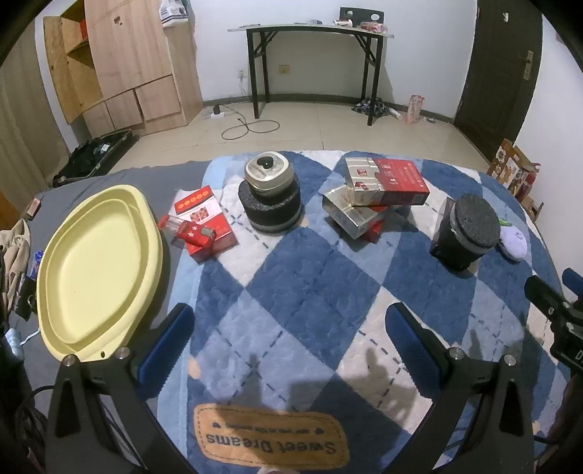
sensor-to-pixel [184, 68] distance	1199 millimeters
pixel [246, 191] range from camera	228 millimeters
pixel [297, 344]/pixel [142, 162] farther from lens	pixel [142, 162]
